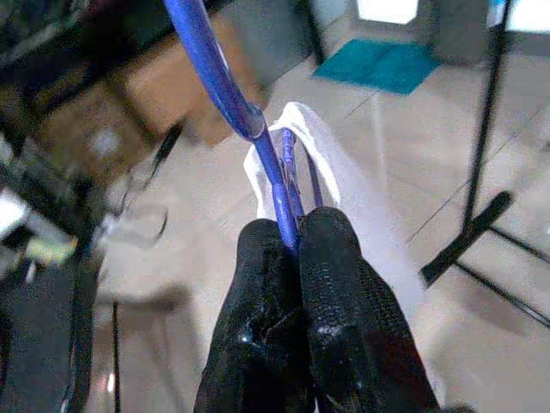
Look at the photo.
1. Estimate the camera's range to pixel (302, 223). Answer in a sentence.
Pixel (302, 223) has a depth from the camera of 8.4 cm.
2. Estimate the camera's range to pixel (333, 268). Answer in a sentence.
Pixel (333, 268) has a depth from the camera of 6.5 cm.
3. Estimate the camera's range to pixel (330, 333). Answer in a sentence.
Pixel (330, 333) has a depth from the camera of 5.7 cm.
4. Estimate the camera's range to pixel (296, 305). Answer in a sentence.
Pixel (296, 305) has a depth from the camera of 6.9 cm.
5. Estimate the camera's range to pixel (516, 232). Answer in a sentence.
Pixel (516, 232) has a depth from the camera of 91.0 cm.
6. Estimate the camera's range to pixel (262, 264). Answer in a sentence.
Pixel (262, 264) has a depth from the camera of 7.3 cm.
